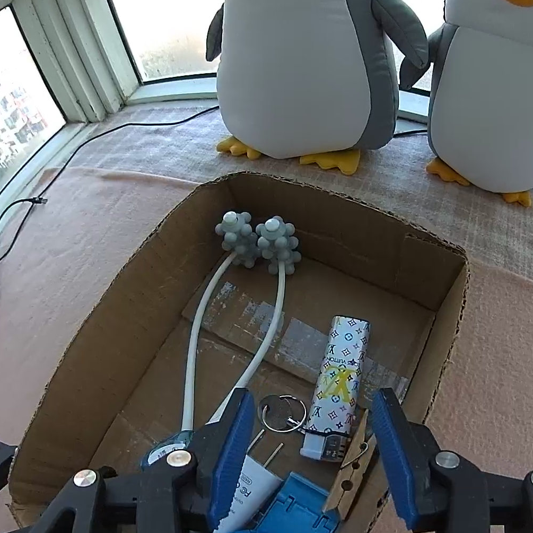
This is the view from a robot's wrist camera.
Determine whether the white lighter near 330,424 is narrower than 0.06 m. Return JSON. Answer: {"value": true}
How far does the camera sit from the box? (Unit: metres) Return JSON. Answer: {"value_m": 0.180}
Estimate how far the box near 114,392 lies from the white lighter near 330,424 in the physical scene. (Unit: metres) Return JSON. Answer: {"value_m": 0.138}
